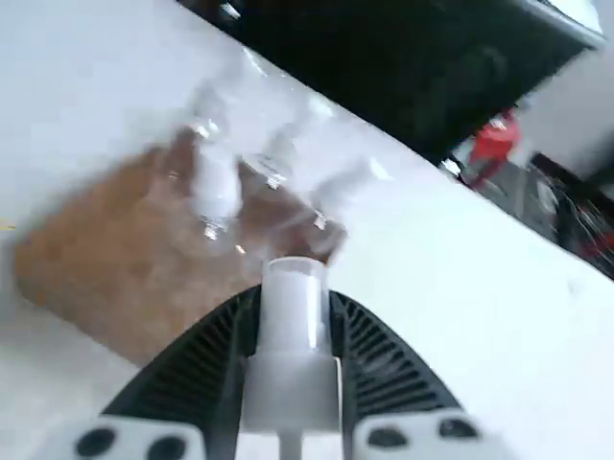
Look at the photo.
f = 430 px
closer: point (x=35, y=288) or point (x=359, y=96):
Point (x=35, y=288)
point (x=195, y=70) behind point (x=97, y=435) (depth):
390 millimetres
farthest of point (x=178, y=20) and point (x=408, y=408):
Point (x=178, y=20)
range to point (x=403, y=67):
632 millimetres
